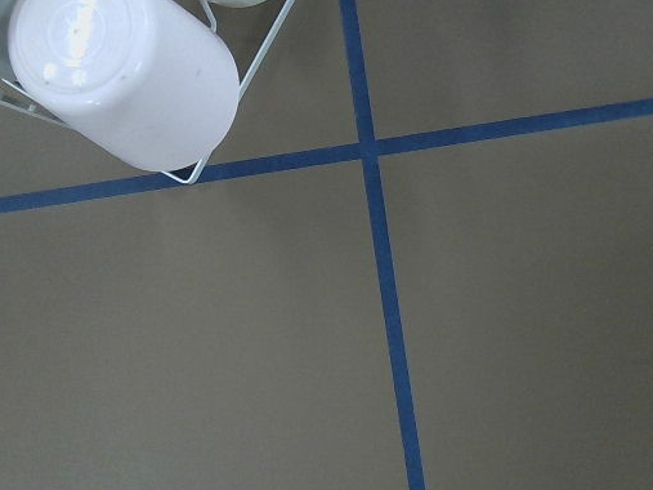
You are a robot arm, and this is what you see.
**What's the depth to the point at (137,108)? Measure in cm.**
21.9

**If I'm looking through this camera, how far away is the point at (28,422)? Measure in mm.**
376

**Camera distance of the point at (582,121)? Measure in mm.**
367

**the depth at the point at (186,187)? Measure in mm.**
368

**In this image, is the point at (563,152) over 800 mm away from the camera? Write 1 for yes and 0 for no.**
0

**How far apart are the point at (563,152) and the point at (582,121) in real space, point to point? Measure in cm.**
2.2

